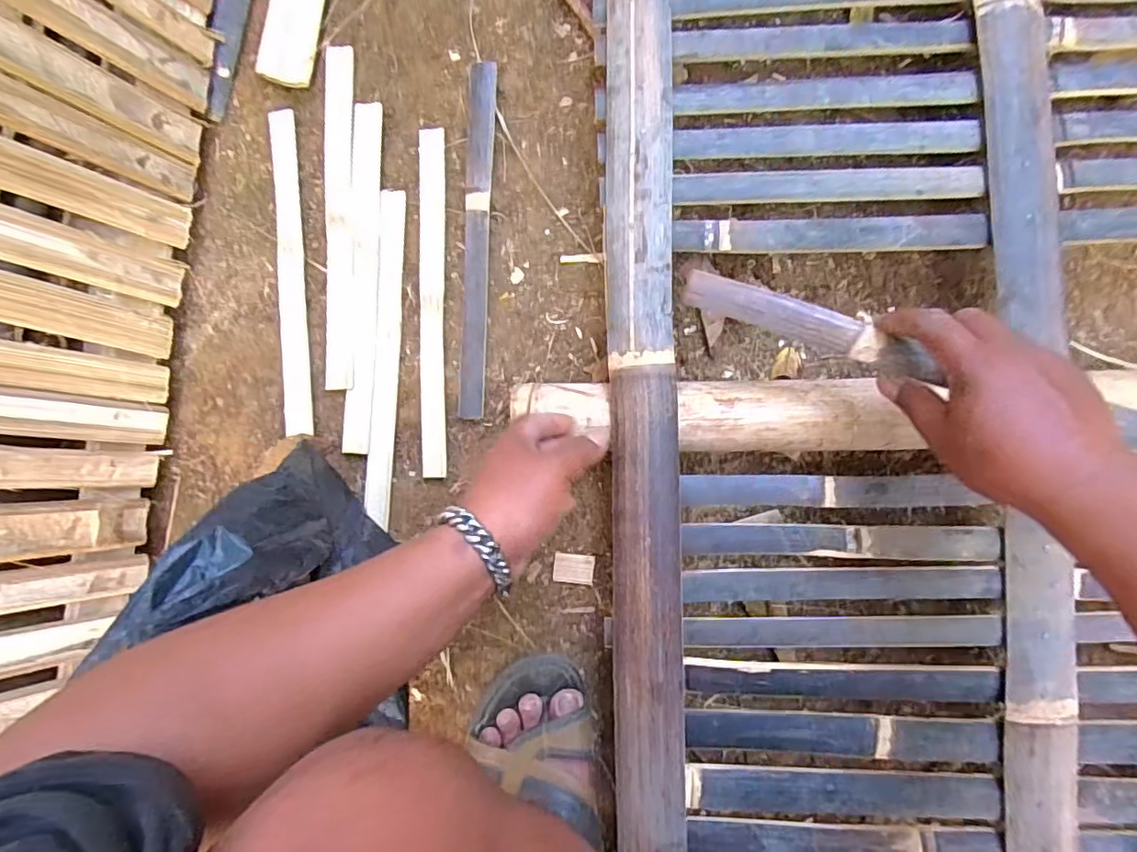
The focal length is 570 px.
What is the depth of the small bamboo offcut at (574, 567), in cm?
51.3
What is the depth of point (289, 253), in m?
0.529
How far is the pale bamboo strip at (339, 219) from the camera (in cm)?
52.8
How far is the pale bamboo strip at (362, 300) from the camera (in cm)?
52.2
